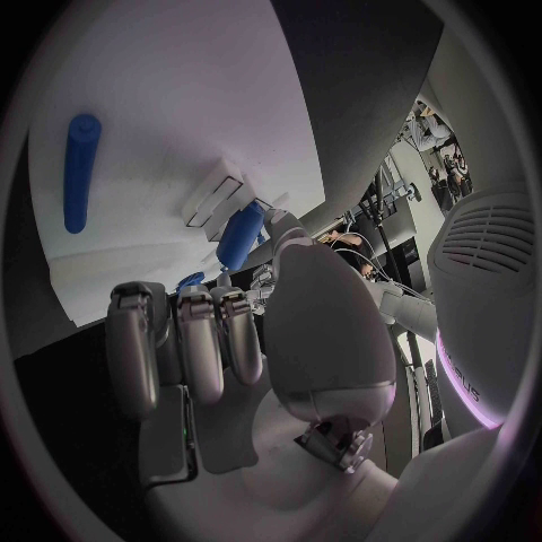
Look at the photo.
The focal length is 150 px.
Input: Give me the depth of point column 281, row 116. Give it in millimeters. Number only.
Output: 82
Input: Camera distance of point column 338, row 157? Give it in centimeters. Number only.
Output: 17.0
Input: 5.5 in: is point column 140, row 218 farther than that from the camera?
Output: nope
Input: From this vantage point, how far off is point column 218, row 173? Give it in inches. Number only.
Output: 3.8
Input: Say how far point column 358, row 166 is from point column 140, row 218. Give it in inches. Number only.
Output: 12.6
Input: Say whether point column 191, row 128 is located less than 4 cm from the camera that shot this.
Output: nope
